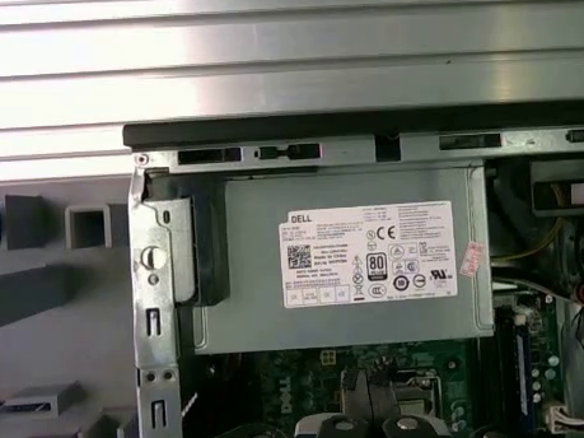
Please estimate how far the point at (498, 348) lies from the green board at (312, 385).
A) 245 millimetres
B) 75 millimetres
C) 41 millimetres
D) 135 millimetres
D

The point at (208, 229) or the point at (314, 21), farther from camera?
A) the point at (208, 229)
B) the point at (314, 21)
B

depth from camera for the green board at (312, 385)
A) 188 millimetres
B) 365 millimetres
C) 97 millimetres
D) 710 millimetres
B

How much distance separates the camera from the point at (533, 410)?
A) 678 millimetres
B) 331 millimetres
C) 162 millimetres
B

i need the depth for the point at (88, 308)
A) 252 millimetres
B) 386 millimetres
B

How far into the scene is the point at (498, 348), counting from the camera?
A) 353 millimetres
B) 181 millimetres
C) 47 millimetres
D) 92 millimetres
A

